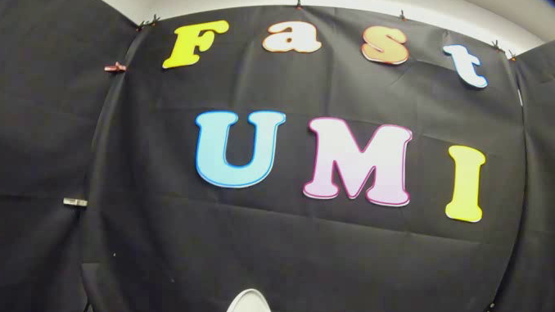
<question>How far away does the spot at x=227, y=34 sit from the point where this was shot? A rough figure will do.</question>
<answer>110 centimeters.</answer>
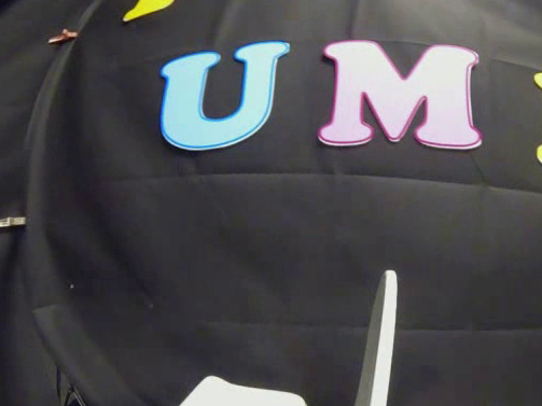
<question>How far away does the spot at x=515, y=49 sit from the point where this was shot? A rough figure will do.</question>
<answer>65 centimeters.</answer>
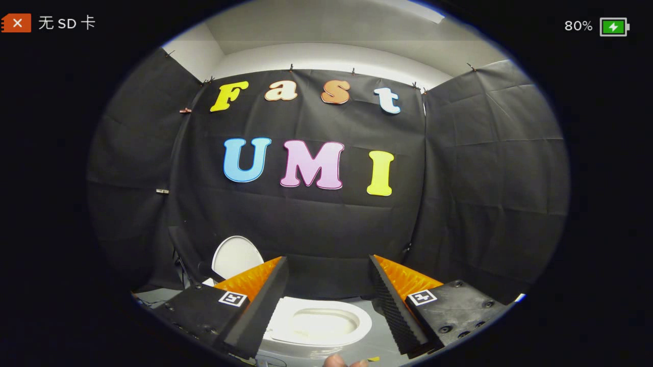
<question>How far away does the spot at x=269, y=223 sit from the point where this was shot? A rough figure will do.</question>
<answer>89 centimeters.</answer>
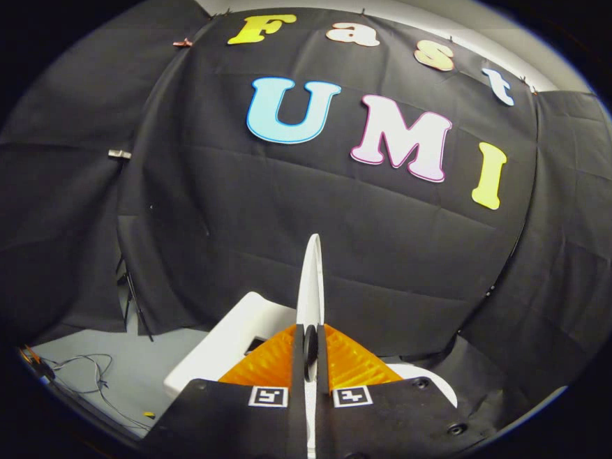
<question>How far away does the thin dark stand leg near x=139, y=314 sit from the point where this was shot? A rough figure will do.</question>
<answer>82 centimeters.</answer>
